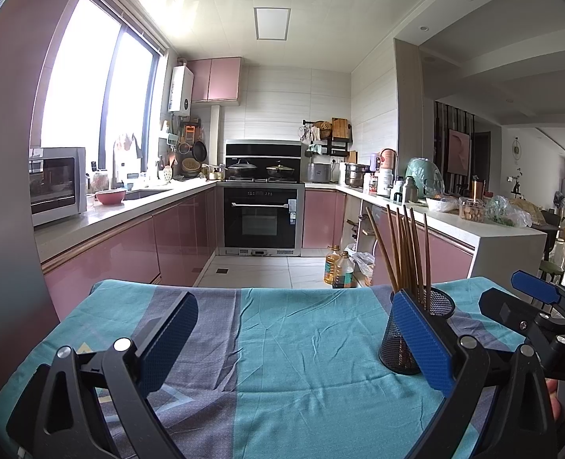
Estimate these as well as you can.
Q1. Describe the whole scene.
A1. A kitchen with pinkish cabinets and pale countertops surrounds a tiled floor, with a large window on the left and cooking pots on the stove at the back. In the foreground, a table covered with a teal and purple cloth holds a black mesh holder full of thin brown sticks. Black gripper fingers with blue pads reach in from the bottom and right edges.

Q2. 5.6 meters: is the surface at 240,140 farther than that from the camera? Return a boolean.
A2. False

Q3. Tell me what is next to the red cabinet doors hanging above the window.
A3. There are no cabinet doors above the window; the pink upper cabinets are on the back wall, to the right of the window.

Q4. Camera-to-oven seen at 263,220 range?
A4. 2.53 meters

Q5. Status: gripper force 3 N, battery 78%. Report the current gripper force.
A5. 3 N

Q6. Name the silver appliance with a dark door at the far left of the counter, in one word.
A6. Microwave

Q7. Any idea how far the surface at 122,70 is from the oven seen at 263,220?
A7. 2.04 meters

